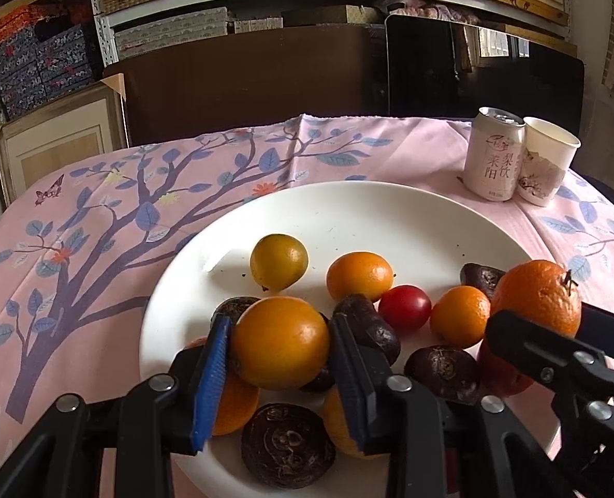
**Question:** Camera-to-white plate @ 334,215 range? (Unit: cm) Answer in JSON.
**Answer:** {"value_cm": 25.6}

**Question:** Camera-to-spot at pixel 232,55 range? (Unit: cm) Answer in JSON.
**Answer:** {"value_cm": 83.8}

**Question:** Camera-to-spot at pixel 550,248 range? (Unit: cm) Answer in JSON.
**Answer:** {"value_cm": 23.6}

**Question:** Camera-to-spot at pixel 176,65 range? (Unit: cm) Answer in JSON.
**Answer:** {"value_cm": 82.8}

